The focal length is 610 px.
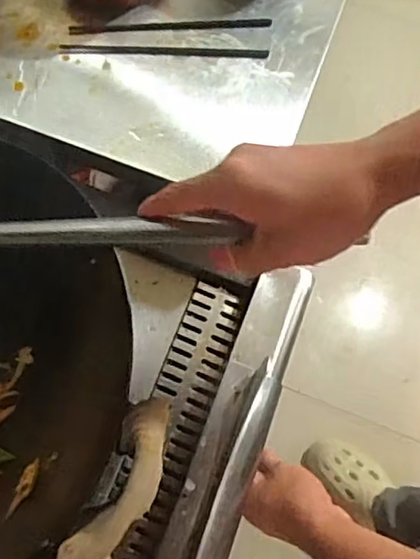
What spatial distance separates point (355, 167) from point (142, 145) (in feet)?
1.060

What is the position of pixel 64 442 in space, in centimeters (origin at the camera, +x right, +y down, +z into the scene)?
(-11.8, 13.1, 49.5)

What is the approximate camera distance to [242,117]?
0.685 metres

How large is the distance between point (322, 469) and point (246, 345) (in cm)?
73.9

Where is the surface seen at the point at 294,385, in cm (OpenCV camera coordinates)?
(18.4, 23.1, 138.7)

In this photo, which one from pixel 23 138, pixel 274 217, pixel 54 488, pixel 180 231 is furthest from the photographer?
pixel 23 138

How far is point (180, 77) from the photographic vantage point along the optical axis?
66.7cm

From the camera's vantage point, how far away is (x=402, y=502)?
1160 millimetres

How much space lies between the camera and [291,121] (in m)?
0.693

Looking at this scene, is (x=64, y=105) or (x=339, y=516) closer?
(x=339, y=516)

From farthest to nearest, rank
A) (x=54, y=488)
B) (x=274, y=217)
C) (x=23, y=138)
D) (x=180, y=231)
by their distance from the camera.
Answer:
(x=23, y=138)
(x=54, y=488)
(x=180, y=231)
(x=274, y=217)

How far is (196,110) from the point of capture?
0.670 meters

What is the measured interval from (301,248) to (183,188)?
82mm

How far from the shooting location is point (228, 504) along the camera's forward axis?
23.06 inches

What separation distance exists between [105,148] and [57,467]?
12.52 inches

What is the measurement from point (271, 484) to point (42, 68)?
0.501 metres

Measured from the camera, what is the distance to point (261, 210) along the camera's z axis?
1.166 feet

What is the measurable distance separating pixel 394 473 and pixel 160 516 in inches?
35.89

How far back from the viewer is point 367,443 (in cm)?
137.5

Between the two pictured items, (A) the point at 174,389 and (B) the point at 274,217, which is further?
(A) the point at 174,389

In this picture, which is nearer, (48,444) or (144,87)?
(48,444)

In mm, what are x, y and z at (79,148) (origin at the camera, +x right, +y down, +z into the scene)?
(-138, -139, 625)

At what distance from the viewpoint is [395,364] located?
55.74 inches
